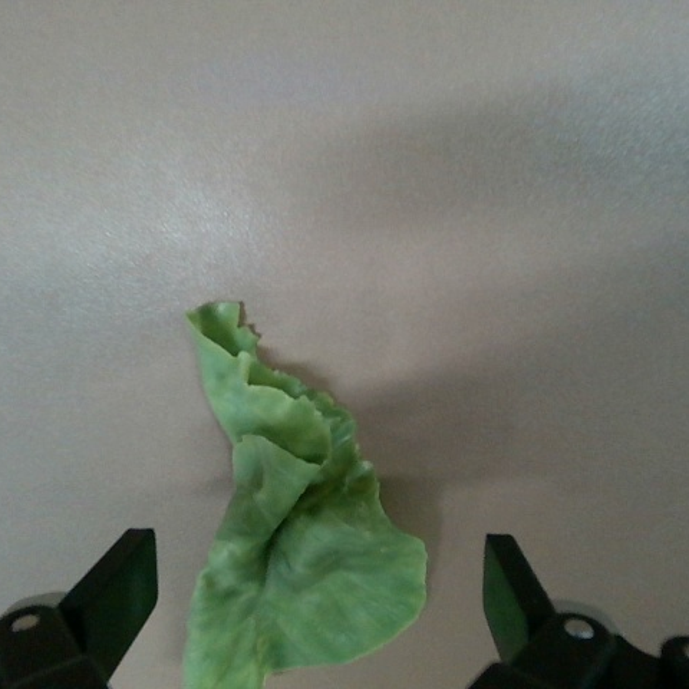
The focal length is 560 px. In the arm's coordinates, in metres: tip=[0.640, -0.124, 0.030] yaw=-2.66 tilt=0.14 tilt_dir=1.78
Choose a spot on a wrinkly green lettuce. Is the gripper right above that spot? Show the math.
Wrinkly green lettuce: pixel (312, 580)
Going straight down, the gripper lands at: (324, 539)
Error right in the image ≈ -0.006 m
Error up in the image ≈ -0.022 m
Image right, in the arm's axes = (cos(yaw), sin(yaw)) = (cos(-2.66), sin(-2.66)) = (-0.886, -0.463)
Image up, in the arm's axes = (-sin(yaw), cos(yaw)) = (0.463, -0.886)
Move = error right × image right + error up × image up = -0.006 × (-0.886, -0.463) + (-0.022) × (0.463, -0.886) = (-0.005, 0.022) m
Target = tip + move = (0.640, -0.124) + (-0.005, 0.022) = (0.635, -0.102) m
Length of the move = √((-0.005)² + 0.022²) = 0.023 m
Lined up (within 0.02 m)? 0.023 ≥ 0.02, so no
